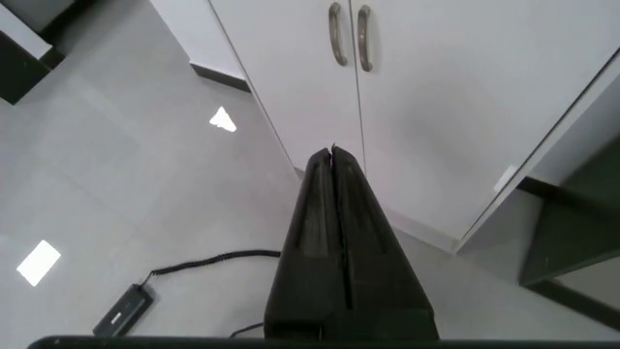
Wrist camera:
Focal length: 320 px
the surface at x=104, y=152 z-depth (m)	1.32
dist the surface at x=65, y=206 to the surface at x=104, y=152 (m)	0.26
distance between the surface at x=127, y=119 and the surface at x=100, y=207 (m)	0.40
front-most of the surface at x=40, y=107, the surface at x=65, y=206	surface at x=65, y=206
